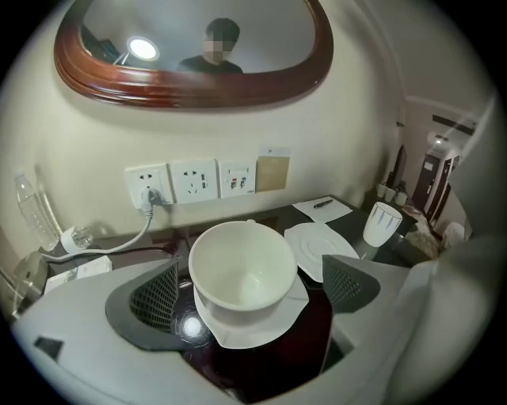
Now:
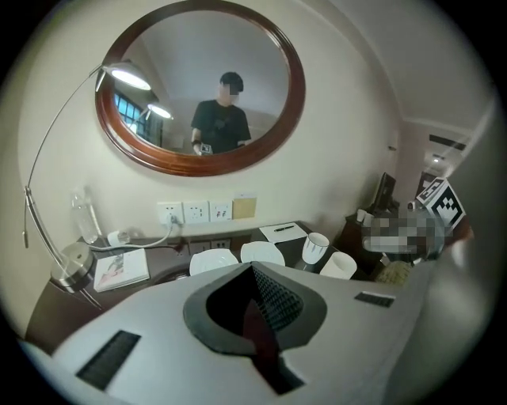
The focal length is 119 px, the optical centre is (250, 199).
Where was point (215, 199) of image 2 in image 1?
[227, 157]
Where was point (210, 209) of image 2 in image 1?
[219, 174]
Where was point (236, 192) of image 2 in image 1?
[261, 146]
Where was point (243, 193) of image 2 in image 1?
[272, 147]
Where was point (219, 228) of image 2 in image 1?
[234, 208]
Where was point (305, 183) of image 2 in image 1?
[340, 144]
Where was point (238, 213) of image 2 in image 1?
[263, 181]
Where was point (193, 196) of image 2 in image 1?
[188, 151]
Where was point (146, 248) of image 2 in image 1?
[114, 254]
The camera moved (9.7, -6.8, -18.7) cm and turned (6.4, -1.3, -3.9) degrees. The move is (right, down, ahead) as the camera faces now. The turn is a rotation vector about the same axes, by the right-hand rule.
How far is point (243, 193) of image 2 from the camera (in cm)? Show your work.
Match in image 1: (272, 147)
Lens distortion: small
With the camera's turn undone = (272, 147) rotated by (-6.4, 1.3, 3.9) degrees = (277, 164)
Disparity in x = 277 - 243 = 34 px
Pixels from centre = 277 - 250 = 27 px
Depth = (focal length * move right - pixels from centre * move ahead) / disparity = (119 * 9.7 - 27 * (-18.7)) / 34 = (1154.3 - (-504.9)) / 34 = 1659.2 / 34 = 48.8 cm
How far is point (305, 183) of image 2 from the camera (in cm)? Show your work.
Match in image 1: (340, 144)
Lens distortion: too large to triangulate
Depth by eye ~ 58.7 cm
